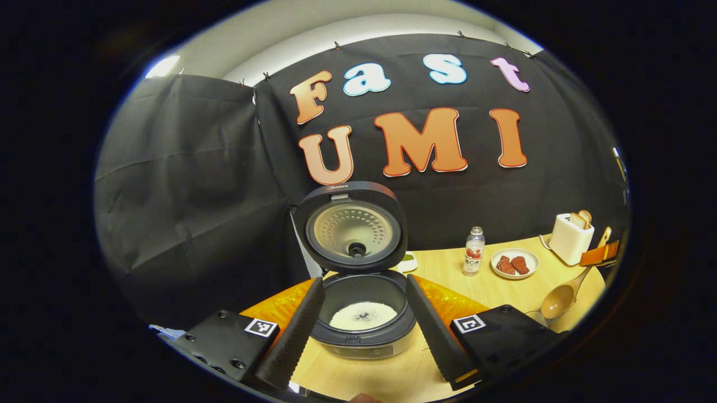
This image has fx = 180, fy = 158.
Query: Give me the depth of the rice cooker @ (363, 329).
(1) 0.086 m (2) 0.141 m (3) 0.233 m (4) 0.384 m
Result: 3
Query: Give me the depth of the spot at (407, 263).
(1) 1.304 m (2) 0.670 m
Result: 2
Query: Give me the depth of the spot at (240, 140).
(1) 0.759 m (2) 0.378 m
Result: 1
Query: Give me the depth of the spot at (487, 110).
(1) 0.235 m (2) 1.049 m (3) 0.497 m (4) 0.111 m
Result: 3
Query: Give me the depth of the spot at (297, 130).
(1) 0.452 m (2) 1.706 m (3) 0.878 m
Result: 3
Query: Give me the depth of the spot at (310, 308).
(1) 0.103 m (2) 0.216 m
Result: 1
